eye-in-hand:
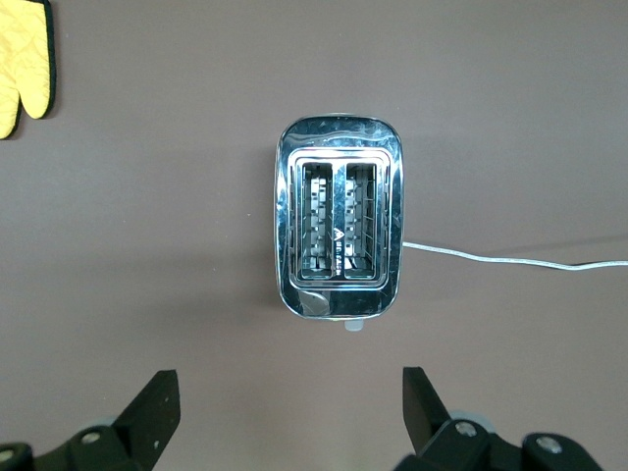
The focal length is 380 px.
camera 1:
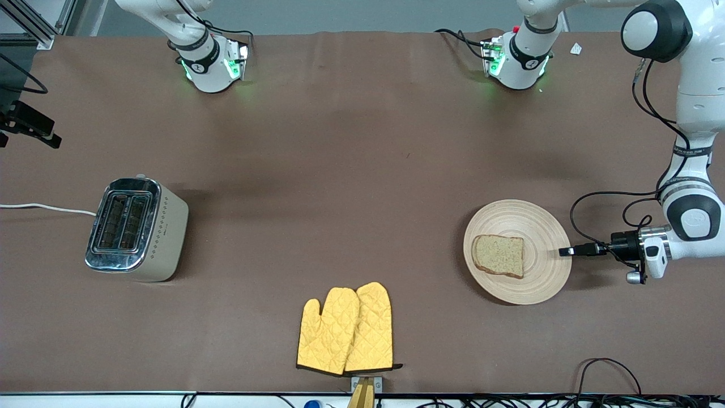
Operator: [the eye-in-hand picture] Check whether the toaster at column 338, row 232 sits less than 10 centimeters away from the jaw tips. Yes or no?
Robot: no
